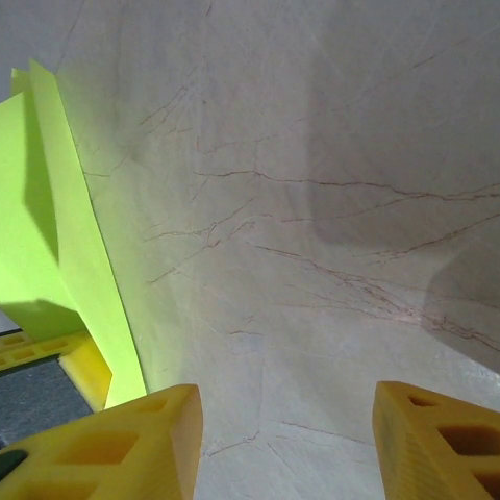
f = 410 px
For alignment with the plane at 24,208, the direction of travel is left.
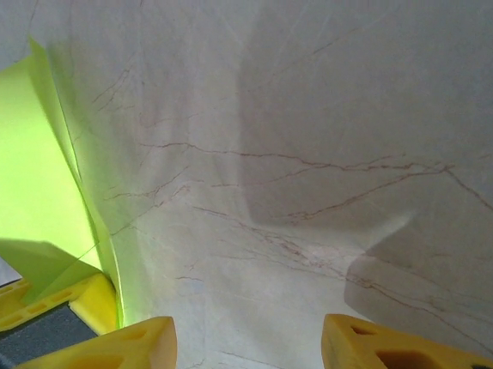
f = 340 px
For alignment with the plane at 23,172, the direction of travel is left.
